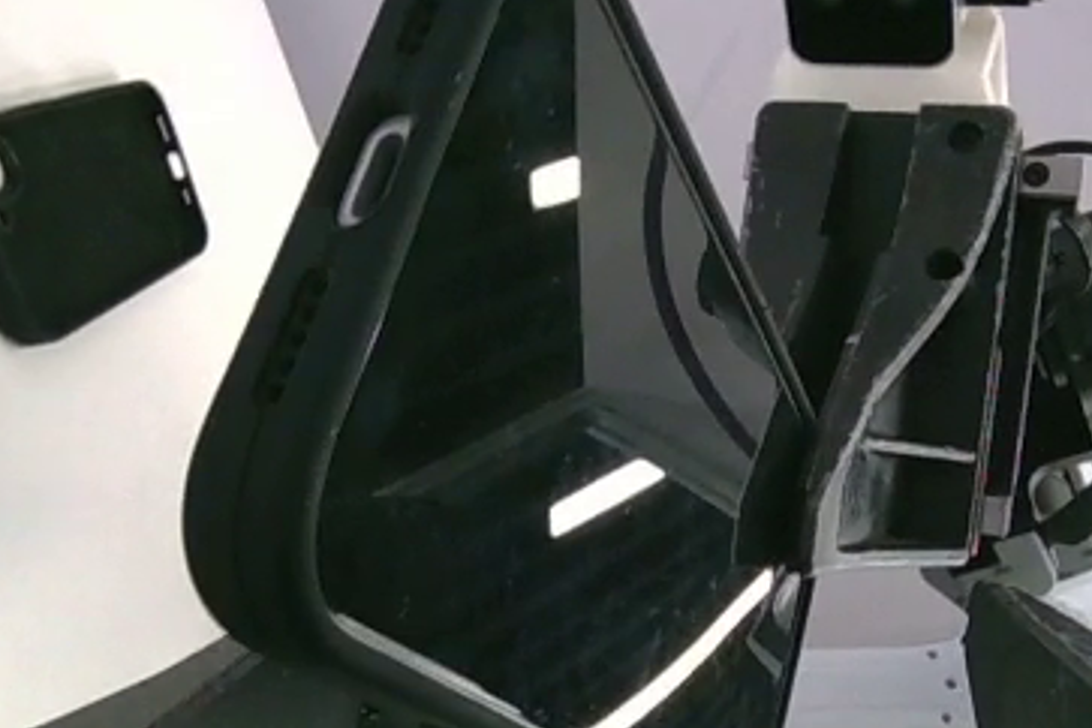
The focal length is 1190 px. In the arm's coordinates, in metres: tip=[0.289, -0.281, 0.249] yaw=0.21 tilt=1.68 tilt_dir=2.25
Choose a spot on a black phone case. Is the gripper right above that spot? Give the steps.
Black phone case: pixel (263, 449)
Spot straight below the gripper: (662, 602)
Offset right in the image ≈ -0.048 m
Offset up in the image ≈ -0.052 m, ignoring height (the point only appears above the landing spot because of the viewpoint)
Image right, in the arm's axes = (cos(yaw), sin(yaw)) = (cos(0.21), sin(0.21)) = (0.978, 0.208)
Image up, in the arm's axes = (-sin(yaw), cos(yaw)) = (-0.208, 0.978)
Move = offset right × image right + offset up × image up = -0.048 × (0.978, 0.208) + (-0.052) × (-0.208, 0.978) = (-0.036, -0.061) m
Goal = tip + move = (0.289, -0.281) + (-0.036, -0.061) = (0.253, -0.342) m
Length of the move = √((-0.036)² + (-0.061)²) = 0.071 m
Lined up (within 0.02 m)? 0.071 ≥ 0.02, so no
